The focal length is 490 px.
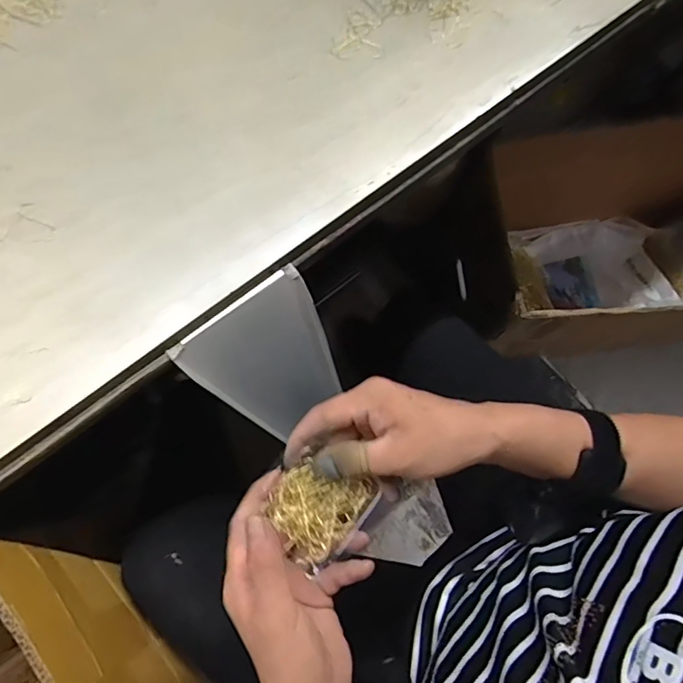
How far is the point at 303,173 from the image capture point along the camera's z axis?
1.326 feet

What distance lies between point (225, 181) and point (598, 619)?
1.276ft

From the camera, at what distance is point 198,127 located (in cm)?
42.0

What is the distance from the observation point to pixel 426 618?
39.9cm

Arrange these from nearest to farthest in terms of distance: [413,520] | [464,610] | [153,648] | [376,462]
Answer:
[376,462]
[464,610]
[153,648]
[413,520]

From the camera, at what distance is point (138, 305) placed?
1.250 ft

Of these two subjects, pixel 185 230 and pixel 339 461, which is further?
pixel 185 230

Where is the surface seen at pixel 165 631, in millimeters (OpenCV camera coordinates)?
(-179, 295, 502)

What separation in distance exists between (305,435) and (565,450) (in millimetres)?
176

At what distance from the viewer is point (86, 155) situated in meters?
0.414

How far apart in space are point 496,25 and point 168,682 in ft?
2.190

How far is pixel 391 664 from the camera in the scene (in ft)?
1.116

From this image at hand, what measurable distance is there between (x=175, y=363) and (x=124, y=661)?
25.7 cm

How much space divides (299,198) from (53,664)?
1.243ft

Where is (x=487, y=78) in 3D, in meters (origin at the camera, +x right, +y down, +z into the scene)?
(0.127, -0.228, 0.428)

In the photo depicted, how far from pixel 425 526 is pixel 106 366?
0.859m

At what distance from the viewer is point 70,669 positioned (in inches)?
13.61

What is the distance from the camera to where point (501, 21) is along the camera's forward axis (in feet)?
1.466

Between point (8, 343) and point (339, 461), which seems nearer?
point (339, 461)

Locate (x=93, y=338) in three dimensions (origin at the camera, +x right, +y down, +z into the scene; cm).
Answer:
(-18.8, -0.2, 37.4)

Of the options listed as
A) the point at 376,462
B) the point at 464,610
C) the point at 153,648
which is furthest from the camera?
the point at 153,648

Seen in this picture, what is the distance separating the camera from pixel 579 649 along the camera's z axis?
0.870 feet

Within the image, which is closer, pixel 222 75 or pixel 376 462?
pixel 376 462
